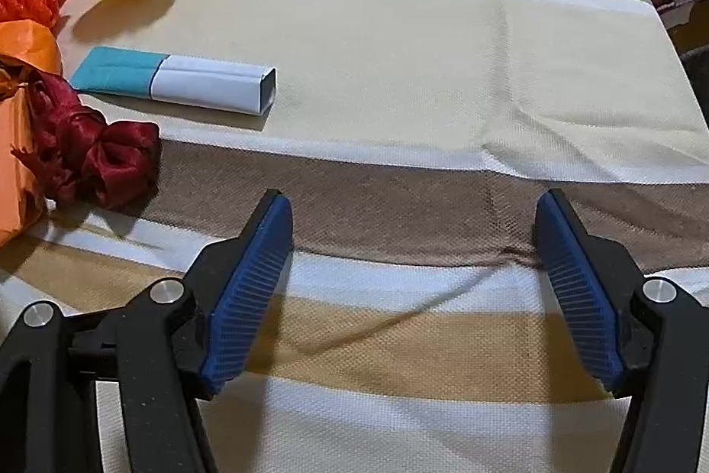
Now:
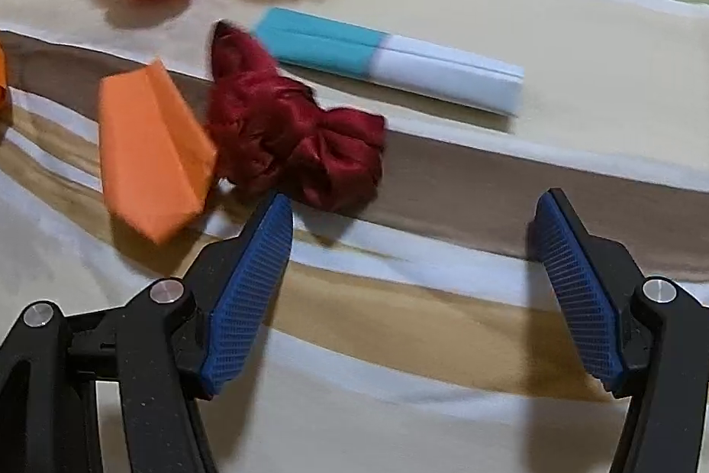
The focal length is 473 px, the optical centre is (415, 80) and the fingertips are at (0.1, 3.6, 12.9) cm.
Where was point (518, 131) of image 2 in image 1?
[269, 129]
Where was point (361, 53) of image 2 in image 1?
[147, 75]
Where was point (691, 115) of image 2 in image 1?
[464, 92]
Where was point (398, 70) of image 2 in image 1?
[171, 86]
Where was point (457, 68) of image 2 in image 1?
[217, 77]
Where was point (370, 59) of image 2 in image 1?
[152, 79]
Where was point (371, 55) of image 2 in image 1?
[153, 76]
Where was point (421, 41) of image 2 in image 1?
[194, 58]
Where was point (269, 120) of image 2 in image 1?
[64, 141]
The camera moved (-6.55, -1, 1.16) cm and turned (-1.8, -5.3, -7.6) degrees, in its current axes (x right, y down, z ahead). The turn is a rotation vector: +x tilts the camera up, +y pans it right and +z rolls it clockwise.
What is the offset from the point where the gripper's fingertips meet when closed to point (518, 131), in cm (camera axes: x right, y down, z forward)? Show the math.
In image 1: (269, 129)
Lens distortion: small
Corrected for the turn = (269, 129) rotated by (1.8, 5.3, 7.6) degrees = (312, 97)
Disparity in x = 312 − 518 = -206 px
Pixels from centre = 312 − 415 = -103 px
Depth = (focal length × move right − pixels from centre × move ahead) ÷ disparity = (473 × (-6.55) − (-103) × 1.16) ÷ (-206) = (-3098.15 − (-119.48)) ÷ (-206) = -2978.67 ÷ (-206) = 14.5 cm
Right of the camera = (x − centre x) × depth ÷ focal length = (518 − 415) × 14.5 ÷ 473 = 3.2 cm
Down from the camera = (y − centre y) × depth ÷ focal length = (131 − 80) × 14.5 ÷ 473 = 1.6 cm
From the fingertips = (right, down, depth) − fingertips = (3.2, 1.6, 14.5) − (0.1, 3.6, 12.9) = (3.1, -2.0, 1.6) cm
Between the fingers? no
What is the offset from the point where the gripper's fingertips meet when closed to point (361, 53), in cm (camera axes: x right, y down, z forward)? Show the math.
In image 1: (147, 75)
Lens distortion: too large to triangulate
Estimated depth ≈ 14.9 cm
Right of the camera = (x − centre x) × depth ÷ focal length = (361 − 415) × 14.9 ÷ 473 = -1.7 cm
Down from the camera = (y − centre y) × depth ÷ focal length = (53 − 80) × 14.9 ÷ 473 = -0.9 cm
From the fingertips = (right, down, depth) − fingertips = (-1.7, -0.9, 14.9) − (0.1, 3.6, 12.9) = (-1.8, -4.5, 2.0) cm
Between the fingers? no
